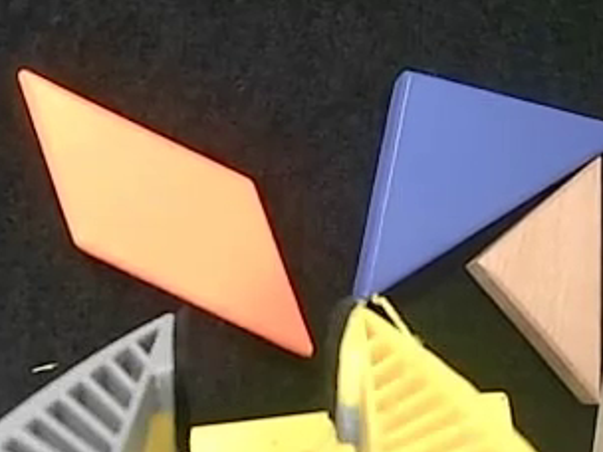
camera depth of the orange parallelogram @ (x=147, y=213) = 16.9 centimeters
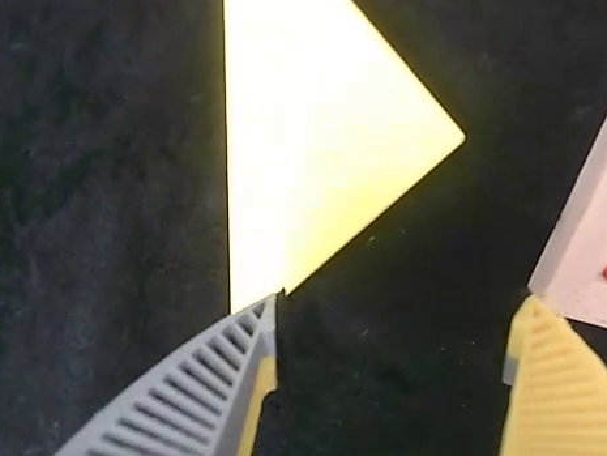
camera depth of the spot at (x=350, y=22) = 11.5 centimeters
